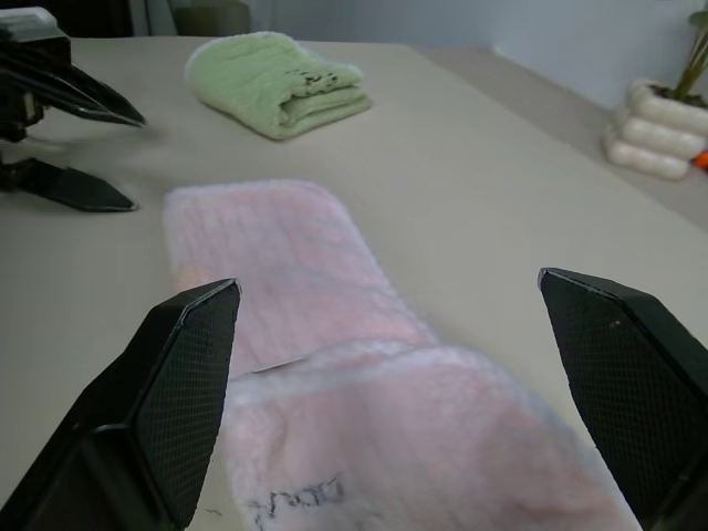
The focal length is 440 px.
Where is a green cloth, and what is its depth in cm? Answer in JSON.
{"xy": [259, 77], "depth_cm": 42.2}
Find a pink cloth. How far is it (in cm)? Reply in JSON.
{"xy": [396, 430], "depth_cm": 19.0}
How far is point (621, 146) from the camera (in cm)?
49.2
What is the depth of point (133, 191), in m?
0.309
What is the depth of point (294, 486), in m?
0.170
